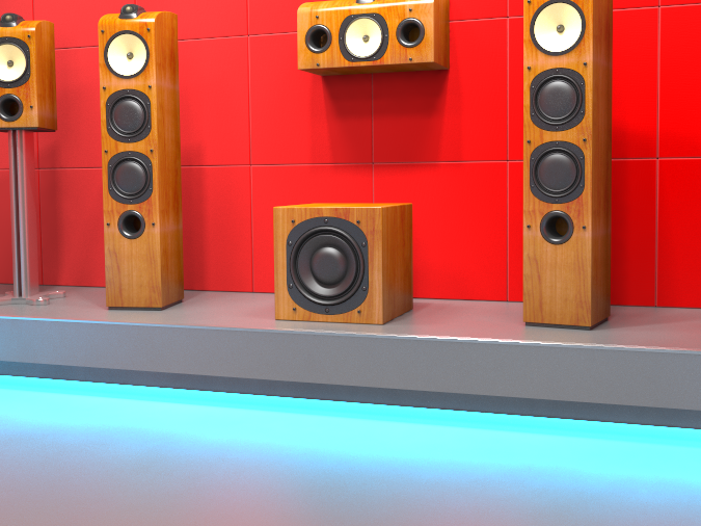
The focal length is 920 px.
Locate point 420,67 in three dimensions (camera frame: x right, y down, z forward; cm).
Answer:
(24, -69, 321)

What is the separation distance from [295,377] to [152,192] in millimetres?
870

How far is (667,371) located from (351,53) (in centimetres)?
150

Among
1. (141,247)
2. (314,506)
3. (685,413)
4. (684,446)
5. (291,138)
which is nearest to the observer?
(314,506)

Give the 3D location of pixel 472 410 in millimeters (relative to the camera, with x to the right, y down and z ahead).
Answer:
(362, 438, 2768)

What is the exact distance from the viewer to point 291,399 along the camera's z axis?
9.61ft

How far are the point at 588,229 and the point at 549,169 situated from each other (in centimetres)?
20

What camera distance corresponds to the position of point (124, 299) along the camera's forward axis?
318 cm

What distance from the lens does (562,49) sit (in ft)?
8.68

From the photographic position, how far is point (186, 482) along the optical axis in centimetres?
214

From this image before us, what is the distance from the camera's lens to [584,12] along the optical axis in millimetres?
2604

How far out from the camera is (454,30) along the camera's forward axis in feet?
10.7

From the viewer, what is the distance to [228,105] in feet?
11.8

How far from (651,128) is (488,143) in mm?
548

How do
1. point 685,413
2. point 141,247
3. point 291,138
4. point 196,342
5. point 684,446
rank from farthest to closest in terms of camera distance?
point 291,138 > point 141,247 > point 196,342 > point 685,413 > point 684,446

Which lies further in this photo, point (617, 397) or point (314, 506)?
point (617, 397)

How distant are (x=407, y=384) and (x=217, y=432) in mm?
548

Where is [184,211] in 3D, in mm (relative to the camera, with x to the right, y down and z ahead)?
(-670, -207, 3696)

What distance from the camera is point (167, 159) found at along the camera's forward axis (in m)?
3.20

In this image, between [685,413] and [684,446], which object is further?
[685,413]

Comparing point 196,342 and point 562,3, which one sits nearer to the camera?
point 562,3

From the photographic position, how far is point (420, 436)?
2511 mm

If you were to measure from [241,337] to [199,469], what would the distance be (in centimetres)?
61
